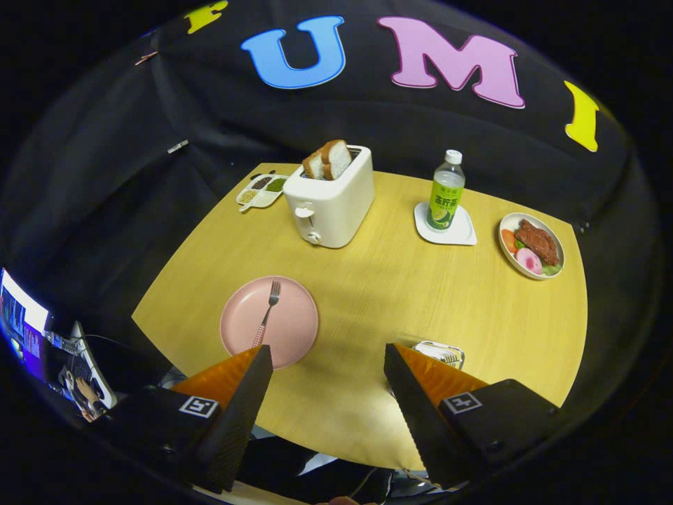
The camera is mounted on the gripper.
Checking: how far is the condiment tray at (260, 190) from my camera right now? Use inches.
27 inches
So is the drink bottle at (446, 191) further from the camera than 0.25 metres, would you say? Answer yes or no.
yes
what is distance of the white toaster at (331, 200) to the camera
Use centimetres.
39 centimetres
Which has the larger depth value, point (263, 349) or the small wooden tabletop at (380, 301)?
the small wooden tabletop at (380, 301)
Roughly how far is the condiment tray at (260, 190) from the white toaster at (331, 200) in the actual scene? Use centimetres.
41 centimetres
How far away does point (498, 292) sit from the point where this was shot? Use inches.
15 inches
